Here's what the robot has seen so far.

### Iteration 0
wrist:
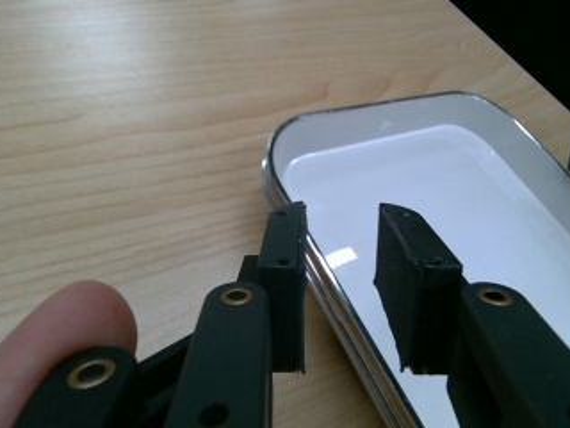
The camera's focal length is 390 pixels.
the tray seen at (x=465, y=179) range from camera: 8 inches

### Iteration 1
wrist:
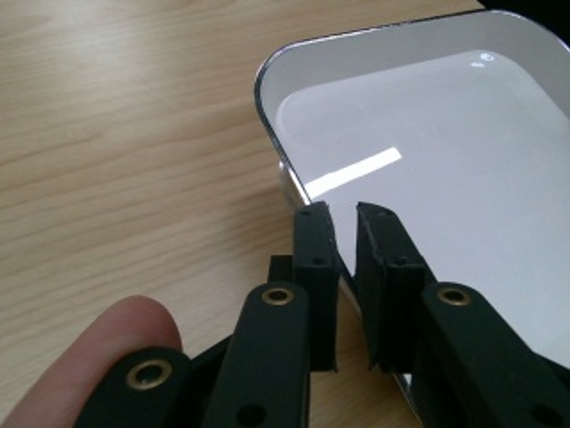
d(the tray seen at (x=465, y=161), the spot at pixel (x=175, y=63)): 6 inches
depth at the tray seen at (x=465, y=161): 7 inches
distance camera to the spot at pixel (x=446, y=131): 7 inches

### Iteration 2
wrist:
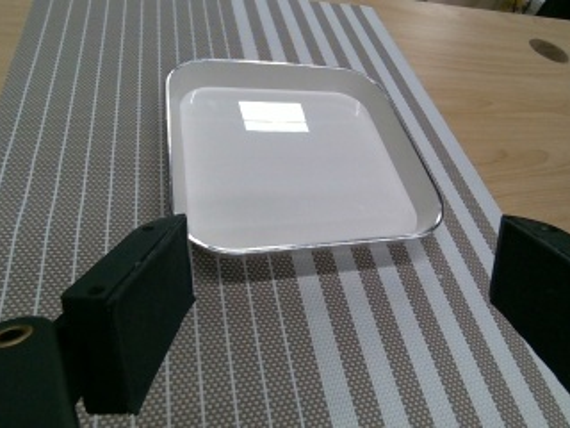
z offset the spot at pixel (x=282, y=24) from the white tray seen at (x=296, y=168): 4 inches

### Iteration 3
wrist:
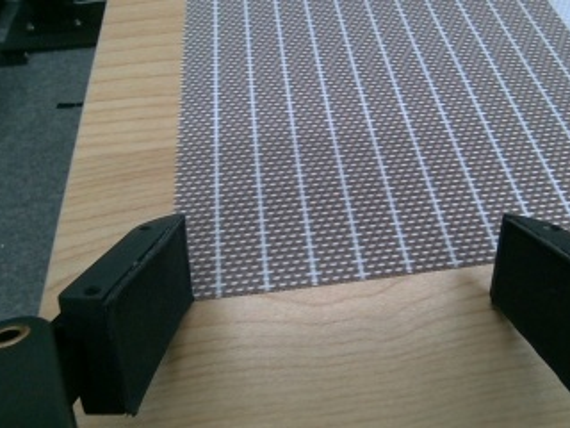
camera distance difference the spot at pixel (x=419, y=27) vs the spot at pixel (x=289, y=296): 2 inches
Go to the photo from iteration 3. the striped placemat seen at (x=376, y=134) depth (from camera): 5 inches
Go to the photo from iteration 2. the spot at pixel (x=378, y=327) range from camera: 7 inches
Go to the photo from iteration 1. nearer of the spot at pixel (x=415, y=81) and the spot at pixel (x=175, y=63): the spot at pixel (x=415, y=81)
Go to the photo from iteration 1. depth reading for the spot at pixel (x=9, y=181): 6 inches
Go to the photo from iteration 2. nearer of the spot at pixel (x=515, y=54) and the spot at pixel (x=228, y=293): the spot at pixel (x=228, y=293)
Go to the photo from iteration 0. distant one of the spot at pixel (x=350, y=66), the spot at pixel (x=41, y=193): the spot at pixel (x=350, y=66)
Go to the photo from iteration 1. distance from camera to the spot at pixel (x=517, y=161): 7 inches
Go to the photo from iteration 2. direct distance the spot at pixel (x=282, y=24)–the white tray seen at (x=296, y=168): 7 inches
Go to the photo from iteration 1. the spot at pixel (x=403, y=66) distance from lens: 7 inches
